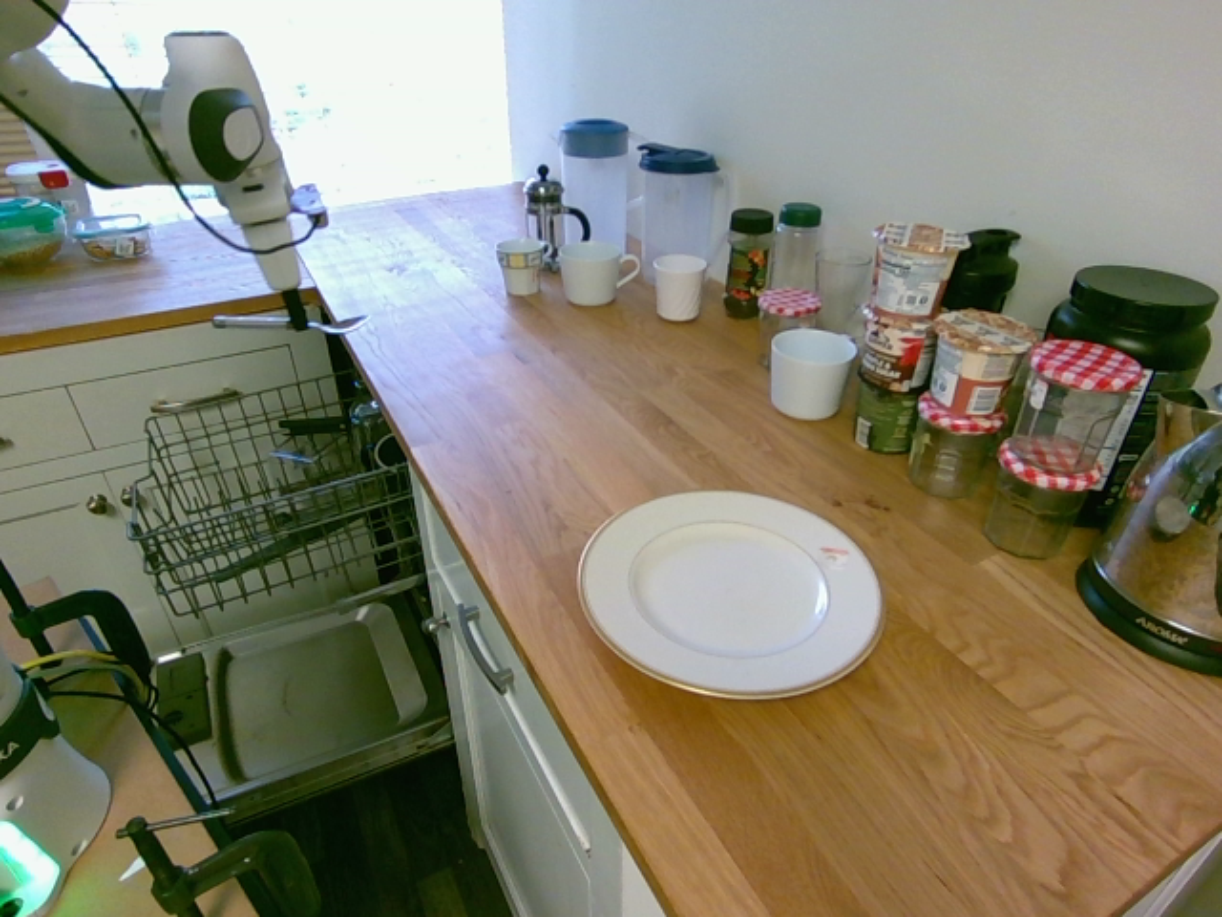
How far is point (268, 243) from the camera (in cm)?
82.8
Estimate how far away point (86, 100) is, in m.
0.709
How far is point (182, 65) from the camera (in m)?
0.729
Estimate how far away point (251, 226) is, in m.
0.824
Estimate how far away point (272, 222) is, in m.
0.830
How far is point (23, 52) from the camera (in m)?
0.629
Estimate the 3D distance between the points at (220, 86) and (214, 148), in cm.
7.4
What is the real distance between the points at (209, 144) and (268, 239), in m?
0.125
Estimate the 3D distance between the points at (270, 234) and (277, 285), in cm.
5.9
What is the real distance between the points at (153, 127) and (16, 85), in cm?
10.3
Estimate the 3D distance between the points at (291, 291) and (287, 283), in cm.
9.4
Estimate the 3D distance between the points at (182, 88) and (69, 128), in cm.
10.9
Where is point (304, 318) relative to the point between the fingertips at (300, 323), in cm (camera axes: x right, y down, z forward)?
1.1, -0.5, -1.4
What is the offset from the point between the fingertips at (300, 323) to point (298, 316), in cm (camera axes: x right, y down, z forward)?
0.6, -0.7, -1.9
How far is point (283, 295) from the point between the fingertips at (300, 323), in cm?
5.7
